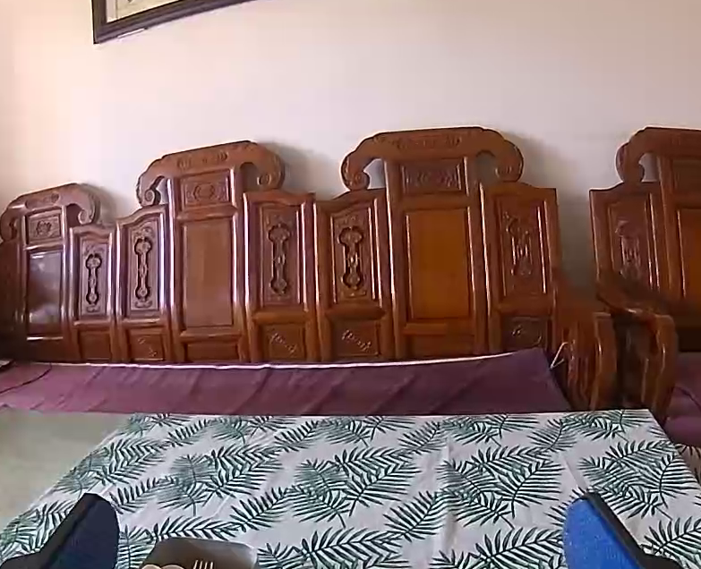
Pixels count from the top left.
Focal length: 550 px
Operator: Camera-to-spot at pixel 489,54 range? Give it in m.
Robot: 1.49 m
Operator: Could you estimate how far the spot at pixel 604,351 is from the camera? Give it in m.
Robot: 0.91 m
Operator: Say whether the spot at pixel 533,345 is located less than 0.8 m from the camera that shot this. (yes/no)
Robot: No
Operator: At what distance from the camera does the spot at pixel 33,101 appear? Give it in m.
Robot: 1.81 m
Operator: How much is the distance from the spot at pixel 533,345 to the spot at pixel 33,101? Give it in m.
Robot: 1.98 m
